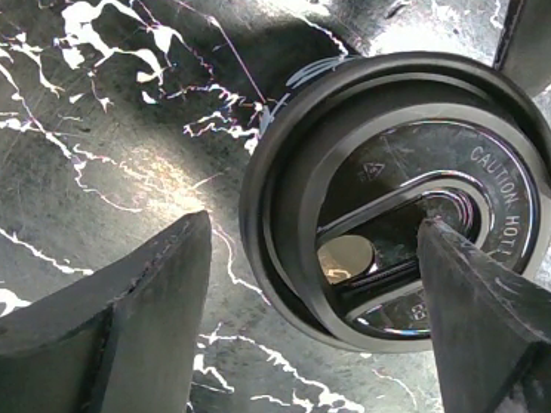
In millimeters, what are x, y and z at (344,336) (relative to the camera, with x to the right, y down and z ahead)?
(17, 32, 147)

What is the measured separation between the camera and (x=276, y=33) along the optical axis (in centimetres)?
22.6

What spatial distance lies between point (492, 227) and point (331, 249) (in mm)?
42

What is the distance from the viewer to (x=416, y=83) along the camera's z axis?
139 mm

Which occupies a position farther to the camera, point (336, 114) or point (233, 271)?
point (233, 271)

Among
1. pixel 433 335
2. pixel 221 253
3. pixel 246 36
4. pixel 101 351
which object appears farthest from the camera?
pixel 221 253

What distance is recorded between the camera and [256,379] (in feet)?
0.940

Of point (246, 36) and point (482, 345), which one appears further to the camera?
point (246, 36)

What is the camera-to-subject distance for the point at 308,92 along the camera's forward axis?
5.54 inches

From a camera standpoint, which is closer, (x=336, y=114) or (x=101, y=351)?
(x=101, y=351)

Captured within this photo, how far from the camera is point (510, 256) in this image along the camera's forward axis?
14.6 centimetres

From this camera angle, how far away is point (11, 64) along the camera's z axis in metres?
0.217

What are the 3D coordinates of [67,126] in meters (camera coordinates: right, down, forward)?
(-0.080, -0.031, 0.229)

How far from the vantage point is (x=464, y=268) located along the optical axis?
10.6cm

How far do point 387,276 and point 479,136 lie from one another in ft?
0.137

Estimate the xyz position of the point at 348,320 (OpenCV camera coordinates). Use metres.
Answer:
(0.018, 0.028, 0.144)

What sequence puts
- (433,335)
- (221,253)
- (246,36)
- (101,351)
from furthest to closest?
1. (221,253)
2. (246,36)
3. (433,335)
4. (101,351)

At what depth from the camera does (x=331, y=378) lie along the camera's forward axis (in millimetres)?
293

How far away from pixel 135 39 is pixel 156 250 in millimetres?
129

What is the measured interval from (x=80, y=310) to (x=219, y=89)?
0.513ft

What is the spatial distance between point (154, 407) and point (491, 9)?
208 mm

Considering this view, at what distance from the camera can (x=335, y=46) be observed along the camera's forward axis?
0.231 meters

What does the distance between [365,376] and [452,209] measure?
0.176m
